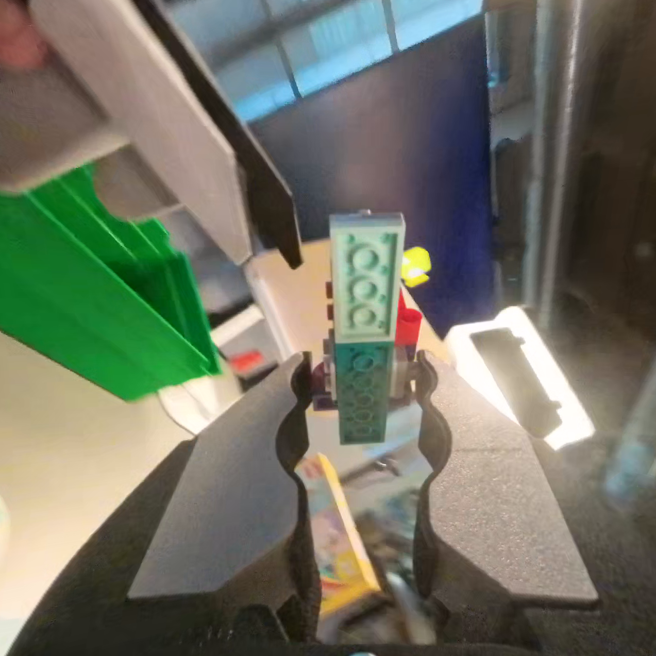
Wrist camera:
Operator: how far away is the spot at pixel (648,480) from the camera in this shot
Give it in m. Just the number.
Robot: 2.956
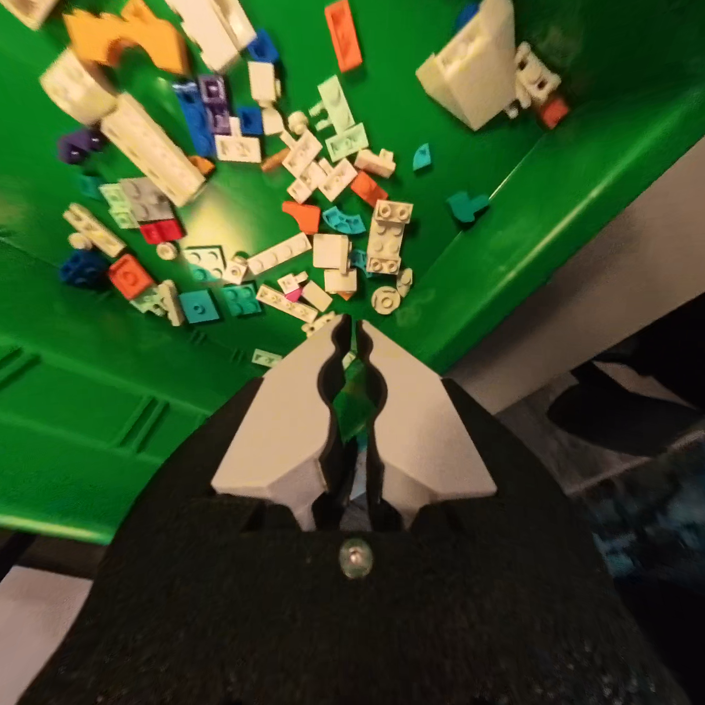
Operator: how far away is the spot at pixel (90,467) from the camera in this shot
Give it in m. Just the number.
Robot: 0.101
